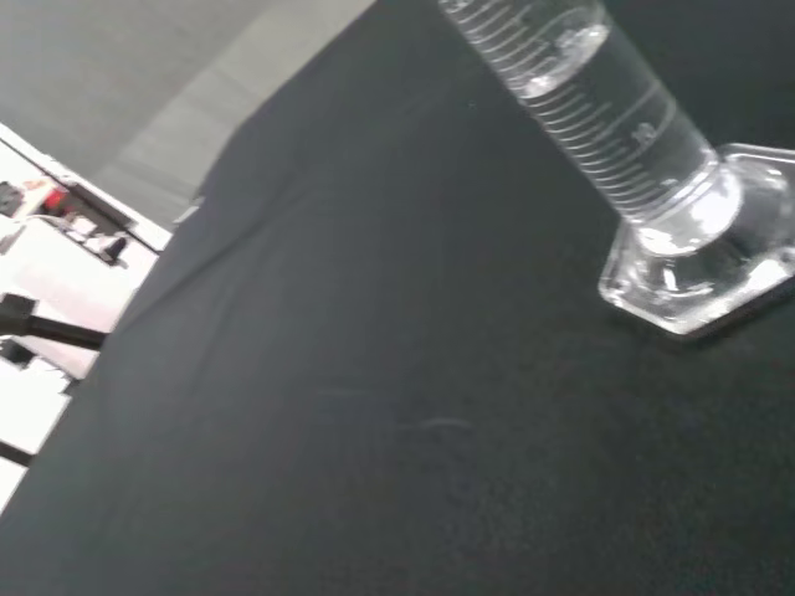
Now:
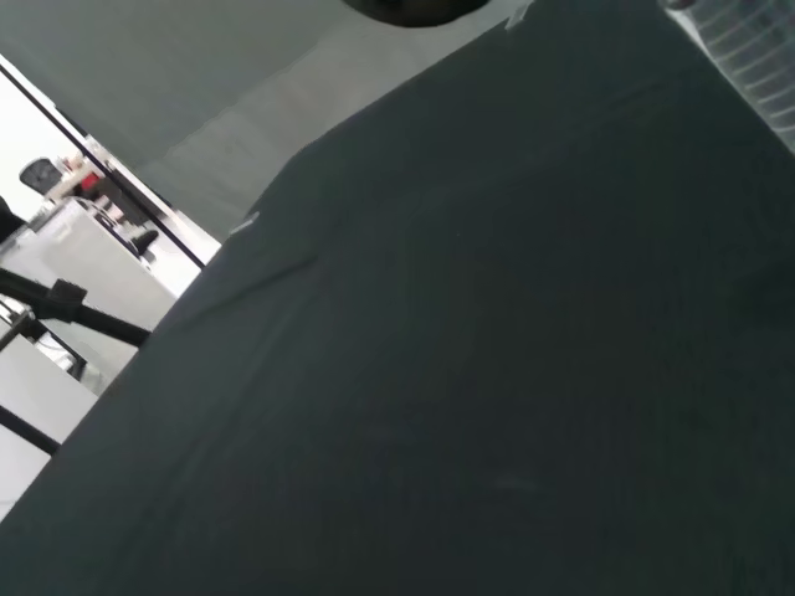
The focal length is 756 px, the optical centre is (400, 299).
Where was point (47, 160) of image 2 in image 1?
[7, 183]
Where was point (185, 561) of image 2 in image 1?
[147, 551]
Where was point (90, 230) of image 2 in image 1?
[56, 245]
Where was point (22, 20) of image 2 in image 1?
out of view
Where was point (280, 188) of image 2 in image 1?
[221, 167]
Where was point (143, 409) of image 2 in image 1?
[104, 408]
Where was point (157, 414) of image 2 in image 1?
[117, 411]
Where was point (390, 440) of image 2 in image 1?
[331, 394]
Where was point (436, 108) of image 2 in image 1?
[361, 58]
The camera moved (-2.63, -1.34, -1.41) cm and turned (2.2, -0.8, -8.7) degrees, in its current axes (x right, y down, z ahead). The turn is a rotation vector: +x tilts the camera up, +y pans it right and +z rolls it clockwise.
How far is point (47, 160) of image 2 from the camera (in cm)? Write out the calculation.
Match in image 1: (7, 183)
Lens distortion: small
Without the rotation = (7, 183) rotated by (-2.2, 0.8, 8.7) degrees = (42, 157)
Shift in x = 42 - 47 = -5 px, too small to triangulate
Depth ≈ 570.1 cm
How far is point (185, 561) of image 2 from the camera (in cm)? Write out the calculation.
Match in image 1: (147, 551)
Lens distortion: small
Without the rotation = (147, 551) rotated by (-2.2, 0.8, 8.7) degrees = (118, 541)
Shift in x = 118 - 185 = -67 px
Pixels from centre = 118 - 400 = -282 px
Depth = (focal length · move right - pixels from centre · move ahead) / shift = (756 · (-2.63) - (-282) · (-1.41)) / (-67) = (-1988.28 - 397.62) / (-67) = -2385.9 / (-67) = 35.6 cm
